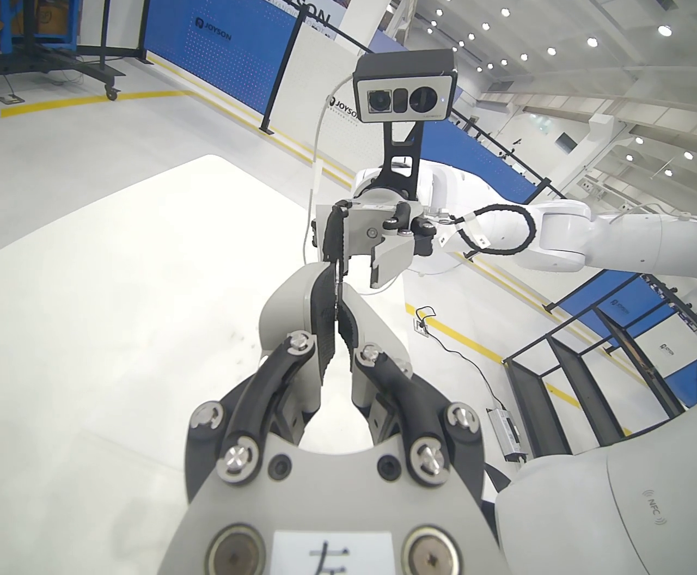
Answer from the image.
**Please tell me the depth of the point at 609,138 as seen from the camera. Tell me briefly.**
The distance from the camera to the point at 609,138 is 117.9 in.

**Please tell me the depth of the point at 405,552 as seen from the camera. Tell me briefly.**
The distance from the camera to the point at 405,552 is 1.9 in.

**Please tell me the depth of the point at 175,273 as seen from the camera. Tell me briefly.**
The distance from the camera to the point at 175,273 is 14.3 in.

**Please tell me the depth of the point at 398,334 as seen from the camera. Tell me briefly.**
The distance from the camera to the point at 398,334 is 21.8 in.

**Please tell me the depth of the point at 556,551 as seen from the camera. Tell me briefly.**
The distance from the camera to the point at 556,551 is 11.9 in.

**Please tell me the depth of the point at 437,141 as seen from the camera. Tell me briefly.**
The distance from the camera to the point at 437,141 is 101.1 in.

